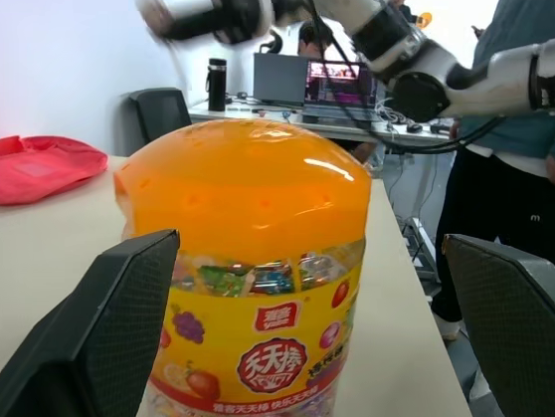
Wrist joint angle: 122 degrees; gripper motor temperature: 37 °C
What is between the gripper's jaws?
It is a clear plastic jar of wrapped candy with an orange lid and a yellow label.
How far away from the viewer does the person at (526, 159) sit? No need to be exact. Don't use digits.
Eighty-nine centimetres.
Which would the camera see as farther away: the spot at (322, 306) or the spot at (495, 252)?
The spot at (322, 306).
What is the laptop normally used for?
Computing tasks
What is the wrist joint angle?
The wrist joint angle is 122 degrees.
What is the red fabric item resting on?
The red fabric item is on the pale table.
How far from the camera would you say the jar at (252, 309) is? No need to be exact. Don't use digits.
Sixteen centimetres.
